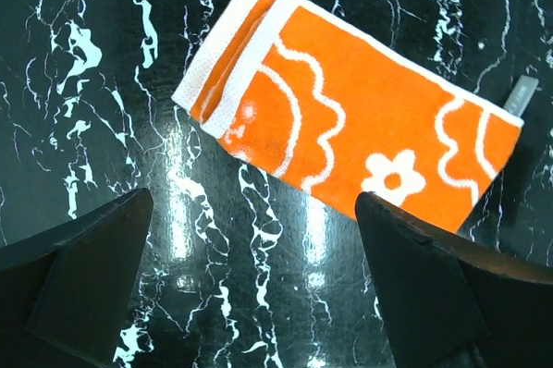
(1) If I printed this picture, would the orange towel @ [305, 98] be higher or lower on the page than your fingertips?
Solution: The orange towel @ [305, 98] is higher in the picture.
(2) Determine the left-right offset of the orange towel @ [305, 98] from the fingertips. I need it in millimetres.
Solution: Estimate: 37 mm to the right.
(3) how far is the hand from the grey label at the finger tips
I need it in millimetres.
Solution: The fingertips are 268 mm from the grey label.
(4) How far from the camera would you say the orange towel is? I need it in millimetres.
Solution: About 278 mm.
